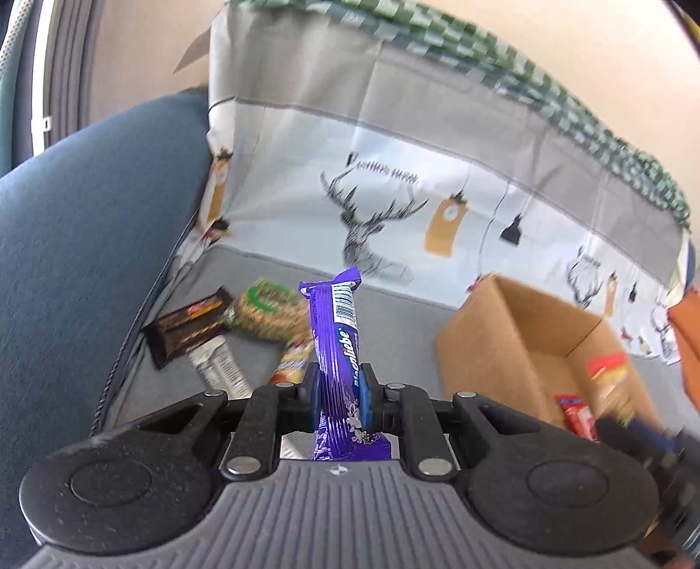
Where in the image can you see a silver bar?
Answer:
(x=217, y=365)
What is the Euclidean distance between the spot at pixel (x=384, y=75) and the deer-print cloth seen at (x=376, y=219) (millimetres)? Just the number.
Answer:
261
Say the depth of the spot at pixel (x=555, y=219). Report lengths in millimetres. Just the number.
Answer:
615
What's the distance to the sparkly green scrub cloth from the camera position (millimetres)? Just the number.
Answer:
Sparkly green scrub cloth not found.
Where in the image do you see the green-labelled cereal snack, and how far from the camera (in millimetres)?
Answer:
(x=271, y=313), 329 mm
